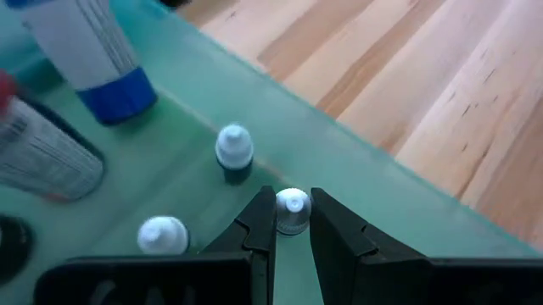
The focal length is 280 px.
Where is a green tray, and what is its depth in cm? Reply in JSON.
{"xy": [163, 180], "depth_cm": 15.3}
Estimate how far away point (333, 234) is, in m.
0.073
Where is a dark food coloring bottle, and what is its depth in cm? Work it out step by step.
Position in the image: (234, 143)
Endpoints: (215, 154), (252, 154)
Span in the image = 252 - 215 = 37 px
True span ≈ 1.7 cm
Depth = focal length * true span / span in the image = 280 * 1.7 / 37 = 12.9 cm
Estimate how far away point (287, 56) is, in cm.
19.4
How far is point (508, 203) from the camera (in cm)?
17.0
